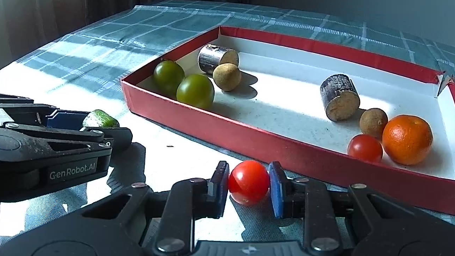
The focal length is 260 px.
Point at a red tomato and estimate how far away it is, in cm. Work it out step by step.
Pixel: (248, 180)
Endpoints: (233, 198), (264, 167)
Span in pixels = √((264 − 233)² + (198 − 167)²) = 44 px
True span ≈ 2.3 cm
Distance from the camera = focal length × true span / span in pixels = 260 × 2.3 / 44 = 13.6 cm
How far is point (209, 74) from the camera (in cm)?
30.5
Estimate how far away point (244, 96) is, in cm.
26.7
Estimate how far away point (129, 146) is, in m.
0.20
